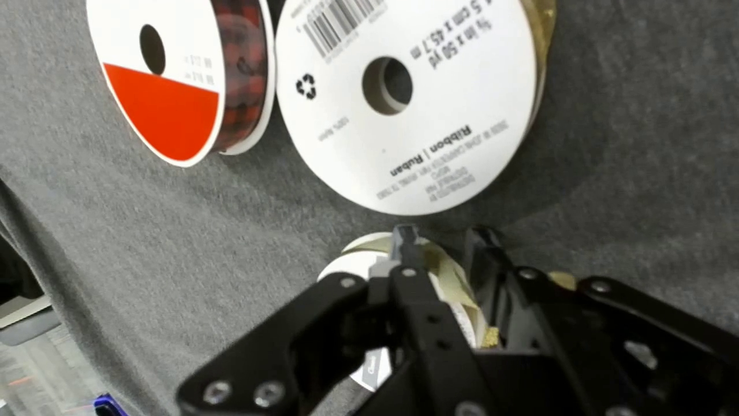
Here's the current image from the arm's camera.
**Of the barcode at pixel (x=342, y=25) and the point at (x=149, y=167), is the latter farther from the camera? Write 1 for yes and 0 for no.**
1

